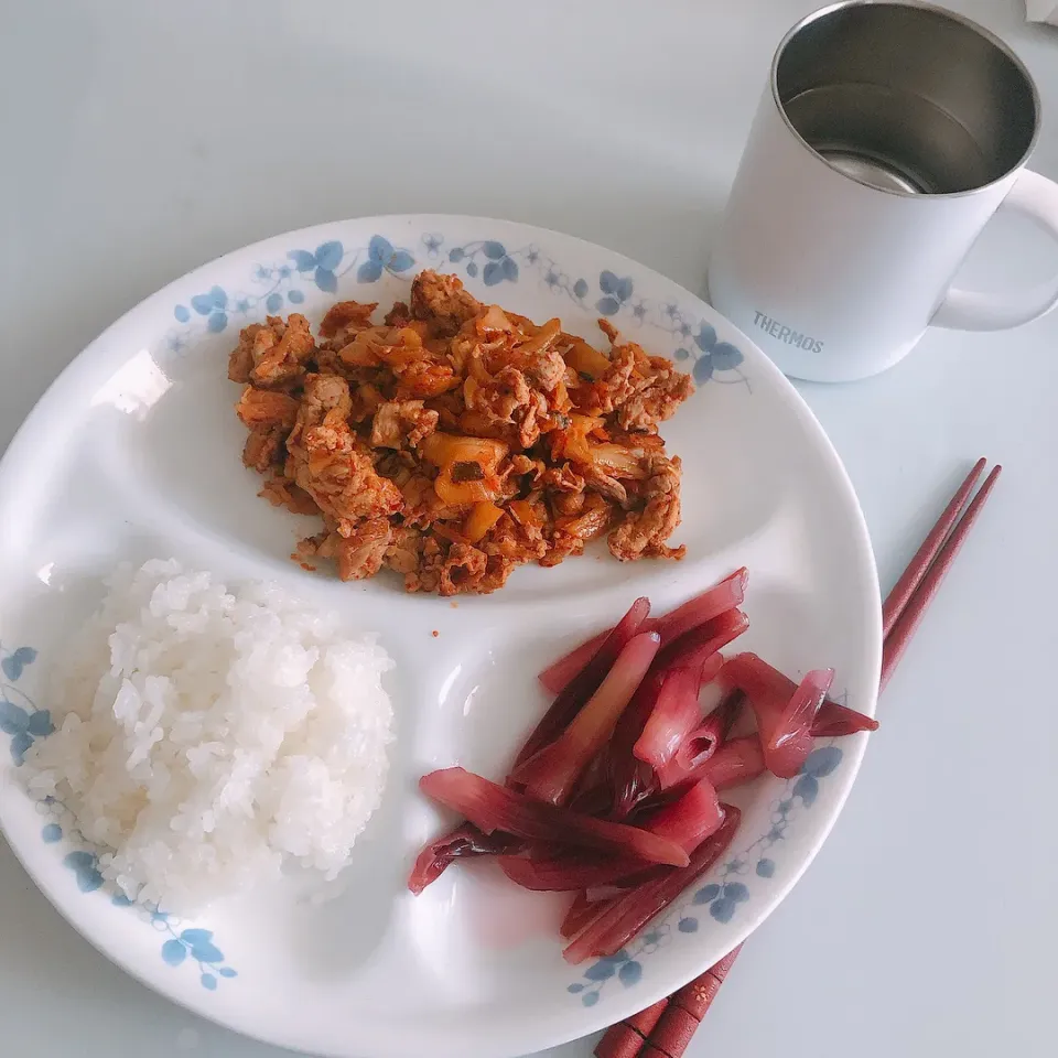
depth to point [41, 557] (inches)	17.3
depth to the white rice (inches)	16.3
the meat piece at [336, 460] distance from the kimchi stir fry at [460, 436] (inches)	1.6
range the white rice at [215, 735] to the white ceramic mug body at [834, 257] (inches)	9.2
range to the meat piece at [336, 460] (inches)	17.3
d(the red pickled vegetable at [542, 819], point [349, 413]) (inches)	5.4
extra camera distance point [387, 230] compared to the red pickled vegetable at [542, 819] (inches)	2.6
point [41, 557] / point [704, 492] distance (inches)	8.2
